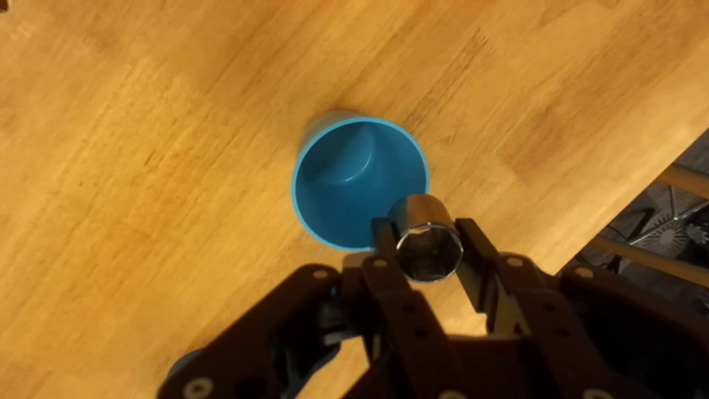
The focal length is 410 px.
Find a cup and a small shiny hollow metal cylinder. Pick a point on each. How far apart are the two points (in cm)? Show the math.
Cup: at (360, 164), depth ≈ 29.6 cm
Small shiny hollow metal cylinder: at (429, 247), depth ≈ 16.1 cm
Offset across the image ≈ 5.2 cm
Depth offset = 29.6 - 16.1 = 13.5 cm
Total distance = sqrt(offset across the image^2 + depth offset^2) = sqrt(5.2^2 + 13.5^2) = 14.5 cm
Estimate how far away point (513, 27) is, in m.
0.28
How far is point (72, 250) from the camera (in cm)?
28.7
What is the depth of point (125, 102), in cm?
25.6
